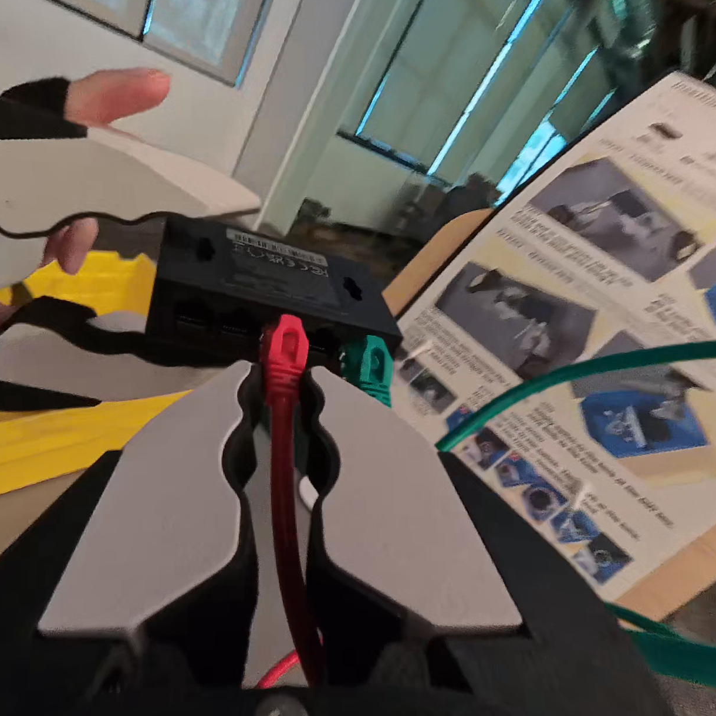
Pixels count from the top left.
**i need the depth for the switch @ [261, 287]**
150 mm

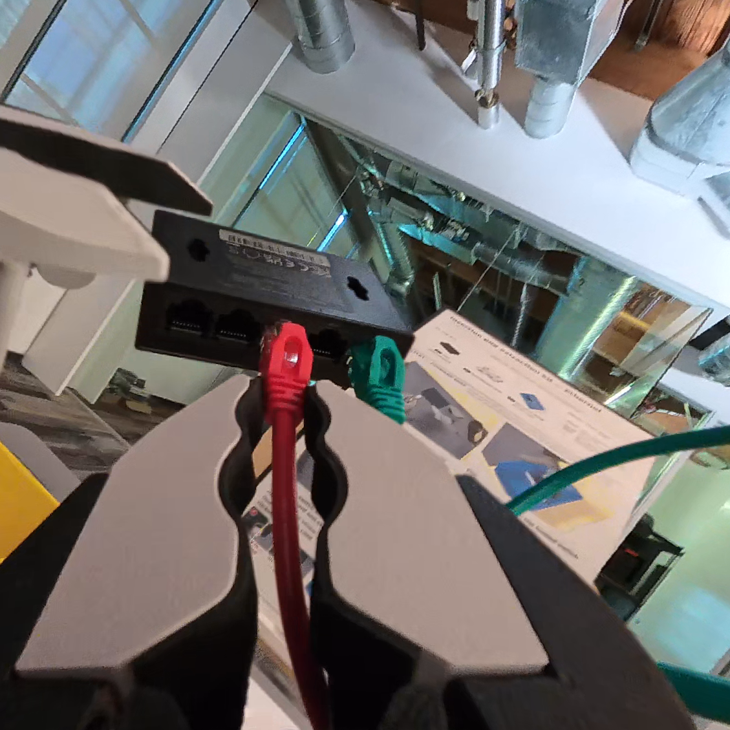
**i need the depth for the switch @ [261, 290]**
153 mm

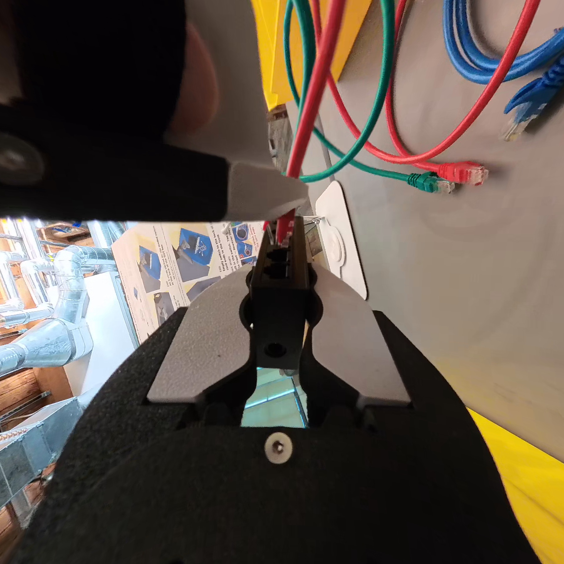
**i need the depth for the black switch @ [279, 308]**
99 mm

